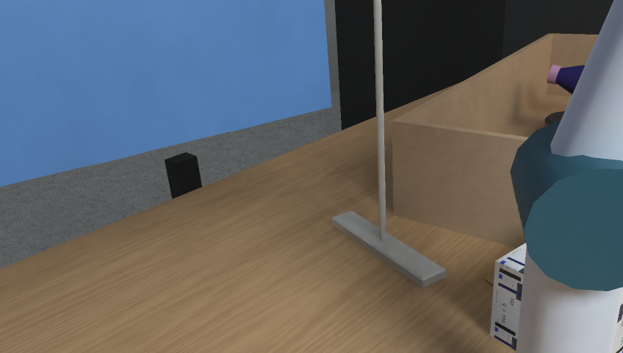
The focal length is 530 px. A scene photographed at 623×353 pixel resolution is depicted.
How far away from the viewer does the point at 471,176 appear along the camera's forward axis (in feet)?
1.839

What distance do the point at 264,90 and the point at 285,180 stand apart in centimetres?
34.3

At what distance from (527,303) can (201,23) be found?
28.8 centimetres

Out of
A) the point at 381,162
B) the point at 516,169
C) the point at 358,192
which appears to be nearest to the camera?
the point at 516,169

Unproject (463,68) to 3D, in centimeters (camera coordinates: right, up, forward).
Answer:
(69.3, 49.3, 240.6)

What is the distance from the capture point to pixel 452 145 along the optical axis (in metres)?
0.561

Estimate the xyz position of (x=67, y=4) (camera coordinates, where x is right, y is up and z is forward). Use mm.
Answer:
(-157, 111, 341)

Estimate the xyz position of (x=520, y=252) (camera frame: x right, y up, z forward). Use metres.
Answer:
(0.165, -0.060, 0.417)

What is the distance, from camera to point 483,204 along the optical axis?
563 mm

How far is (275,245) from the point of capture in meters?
0.600

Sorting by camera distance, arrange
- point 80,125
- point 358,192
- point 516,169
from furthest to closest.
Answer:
1. point 358,192
2. point 80,125
3. point 516,169

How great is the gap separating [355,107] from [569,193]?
2402mm

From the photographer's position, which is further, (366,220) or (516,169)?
(366,220)

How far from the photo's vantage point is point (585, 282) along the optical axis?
0.253m

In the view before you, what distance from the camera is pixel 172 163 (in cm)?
195.5

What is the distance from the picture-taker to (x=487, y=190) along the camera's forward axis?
55.4 centimetres

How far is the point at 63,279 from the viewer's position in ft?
1.858

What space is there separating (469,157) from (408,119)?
0.286 ft

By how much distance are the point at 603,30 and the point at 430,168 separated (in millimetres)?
352

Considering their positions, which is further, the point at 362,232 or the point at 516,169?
the point at 362,232

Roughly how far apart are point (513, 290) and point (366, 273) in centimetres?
16.3

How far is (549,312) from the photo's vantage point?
0.280 meters

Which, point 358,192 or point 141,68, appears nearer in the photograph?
point 141,68
